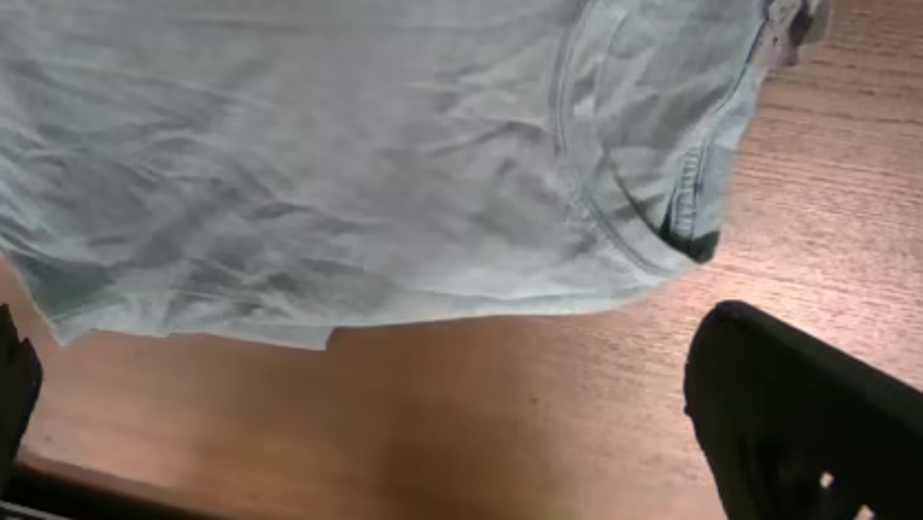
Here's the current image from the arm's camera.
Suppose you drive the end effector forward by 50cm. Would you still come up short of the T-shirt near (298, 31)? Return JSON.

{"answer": false}

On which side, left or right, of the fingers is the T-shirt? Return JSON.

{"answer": "left"}

